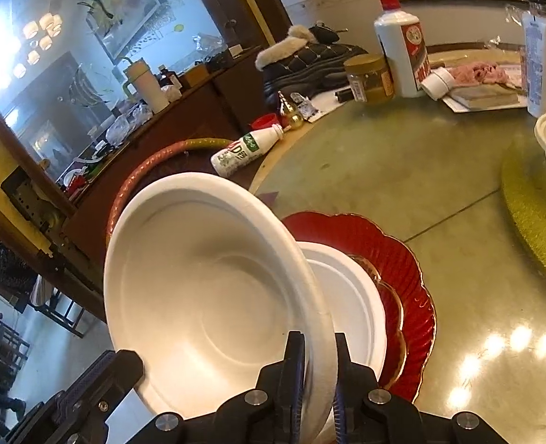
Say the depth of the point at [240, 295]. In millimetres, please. Roughly 153 millimetres from the viewpoint.
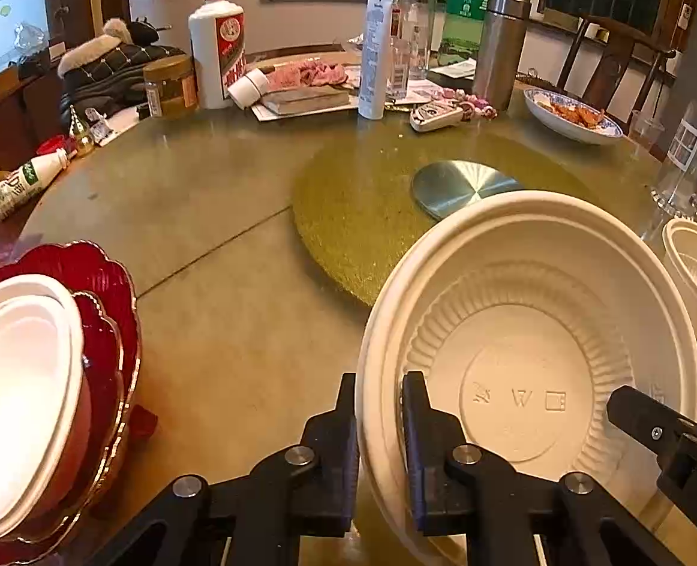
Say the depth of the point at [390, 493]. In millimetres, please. Roughly 86 millimetres from the viewpoint.
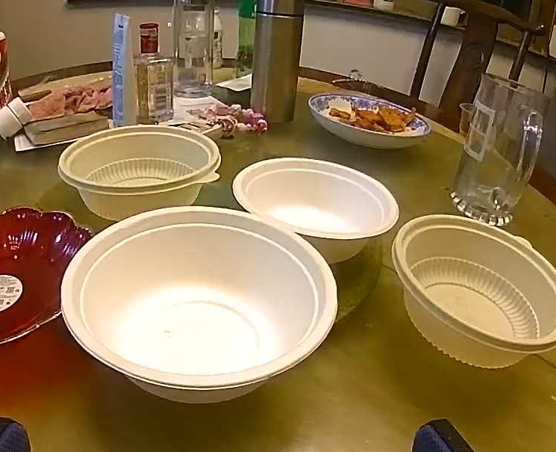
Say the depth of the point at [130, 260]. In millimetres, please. Roughly 284 millimetres from the viewpoint.
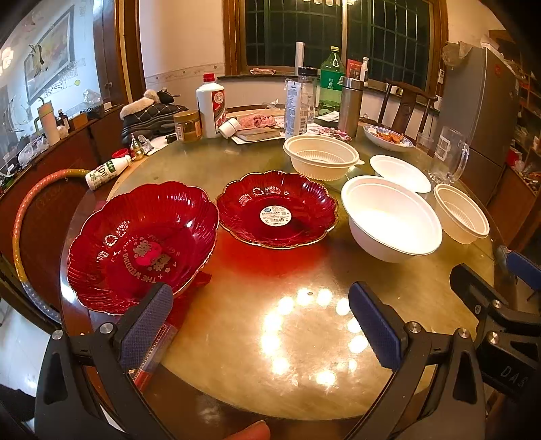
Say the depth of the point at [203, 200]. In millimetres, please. Roughly 254 millimetres from the viewpoint.
